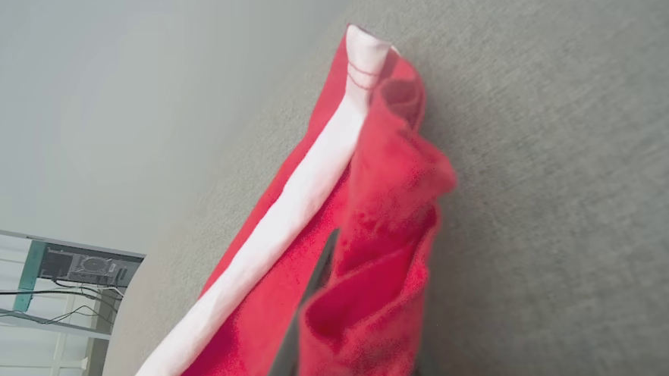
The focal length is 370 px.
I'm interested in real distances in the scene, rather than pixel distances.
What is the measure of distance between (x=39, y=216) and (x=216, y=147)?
0.473 m

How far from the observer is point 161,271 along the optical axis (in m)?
0.398

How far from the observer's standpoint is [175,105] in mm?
656

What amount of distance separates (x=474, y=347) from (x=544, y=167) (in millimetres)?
47

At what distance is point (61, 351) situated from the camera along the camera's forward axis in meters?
1.813

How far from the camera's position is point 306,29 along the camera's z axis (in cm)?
56.2

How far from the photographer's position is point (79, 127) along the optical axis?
2.199 ft

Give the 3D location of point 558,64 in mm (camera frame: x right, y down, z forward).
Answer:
(57, -32, 94)

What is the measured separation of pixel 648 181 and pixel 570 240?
0.019 meters

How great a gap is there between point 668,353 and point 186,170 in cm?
81.9

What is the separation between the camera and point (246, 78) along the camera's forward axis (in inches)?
24.52

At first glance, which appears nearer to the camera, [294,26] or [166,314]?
[166,314]

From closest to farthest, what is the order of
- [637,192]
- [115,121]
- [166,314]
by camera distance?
[637,192], [166,314], [115,121]

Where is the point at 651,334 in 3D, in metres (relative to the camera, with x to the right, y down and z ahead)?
(0.057, 0.026, 0.062)

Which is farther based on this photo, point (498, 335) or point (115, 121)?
point (115, 121)

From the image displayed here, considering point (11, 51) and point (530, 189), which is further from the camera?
point (11, 51)

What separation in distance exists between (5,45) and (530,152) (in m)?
0.701

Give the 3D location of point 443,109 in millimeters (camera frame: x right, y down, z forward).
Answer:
(36, -26, 122)

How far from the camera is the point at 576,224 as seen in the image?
0.078 meters

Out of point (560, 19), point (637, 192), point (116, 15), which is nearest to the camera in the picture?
point (637, 192)

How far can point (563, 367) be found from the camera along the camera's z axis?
0.235ft

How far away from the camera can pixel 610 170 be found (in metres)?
0.076

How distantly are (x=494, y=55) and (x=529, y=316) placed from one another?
2.98 inches
